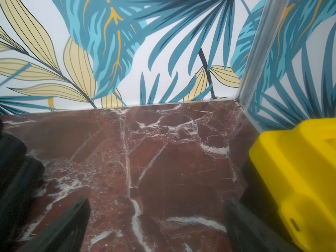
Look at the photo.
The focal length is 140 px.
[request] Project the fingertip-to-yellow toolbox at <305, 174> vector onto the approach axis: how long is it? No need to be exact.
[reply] Approx. 0.02 m.
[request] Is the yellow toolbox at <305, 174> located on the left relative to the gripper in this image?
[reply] nope
